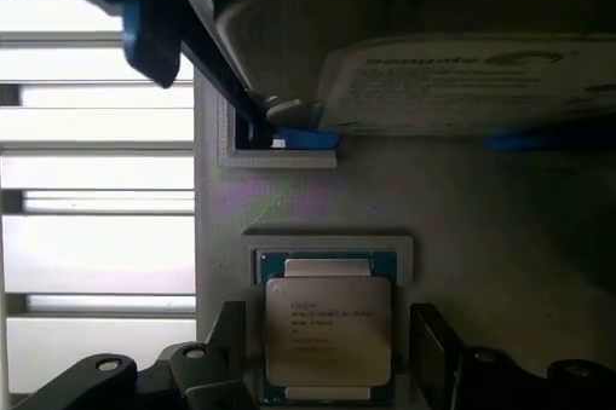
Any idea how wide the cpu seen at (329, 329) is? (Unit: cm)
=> It measures about 4.3 cm.
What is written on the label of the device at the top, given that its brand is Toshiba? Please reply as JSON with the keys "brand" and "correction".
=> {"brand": "Seagate", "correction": "The label reads Seagate, not Toshiba."}
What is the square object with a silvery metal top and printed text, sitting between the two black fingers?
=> A computer processor
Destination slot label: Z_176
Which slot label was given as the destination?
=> The destination slot label is Z_176.
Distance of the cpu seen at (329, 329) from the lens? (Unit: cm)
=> The camera is 15.8 cm from the cpu seen at (329, 329).
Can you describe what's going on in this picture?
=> A black two-fingered gripper is positioned over a computer processor that sits in a grey recessed holder on a grey surface. A Seagate-labelled device with blue parts near it looms at the top of the view. Bright white horizontal slats fill the left side.
